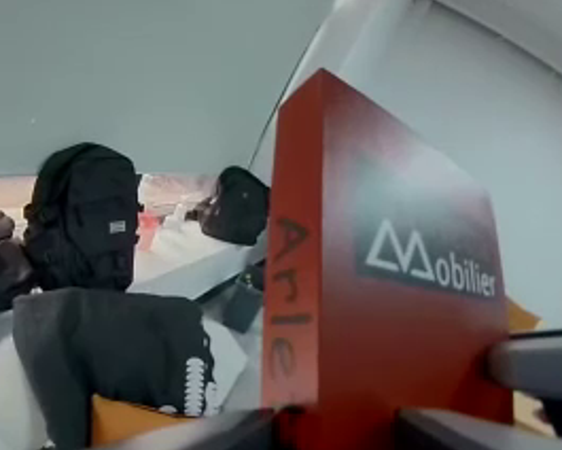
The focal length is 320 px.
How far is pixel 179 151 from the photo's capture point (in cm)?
132.0

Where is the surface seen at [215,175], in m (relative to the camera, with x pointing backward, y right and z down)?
(-1.705, -0.350, -0.265)

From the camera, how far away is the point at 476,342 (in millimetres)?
124

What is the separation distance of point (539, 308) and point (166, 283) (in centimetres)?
314.4

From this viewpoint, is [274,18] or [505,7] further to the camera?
[505,7]

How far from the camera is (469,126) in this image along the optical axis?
96.61 inches

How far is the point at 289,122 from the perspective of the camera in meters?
0.12

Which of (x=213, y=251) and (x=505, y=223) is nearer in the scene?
(x=213, y=251)

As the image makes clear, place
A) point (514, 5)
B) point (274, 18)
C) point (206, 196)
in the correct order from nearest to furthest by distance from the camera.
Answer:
point (274, 18)
point (206, 196)
point (514, 5)

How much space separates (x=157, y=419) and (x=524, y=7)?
3513 millimetres

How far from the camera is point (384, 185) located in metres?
0.12

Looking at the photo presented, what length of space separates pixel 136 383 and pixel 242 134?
53.55 inches

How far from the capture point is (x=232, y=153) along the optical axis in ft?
5.71

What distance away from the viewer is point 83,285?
83.0cm

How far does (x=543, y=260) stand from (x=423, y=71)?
2.07 meters

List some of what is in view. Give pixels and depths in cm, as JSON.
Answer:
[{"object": "red hardcover book", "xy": [374, 283], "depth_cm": 10.4}]

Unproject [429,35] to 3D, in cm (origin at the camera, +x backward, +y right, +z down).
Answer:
(-247.7, 127.0, -174.8)

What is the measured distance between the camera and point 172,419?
658 mm
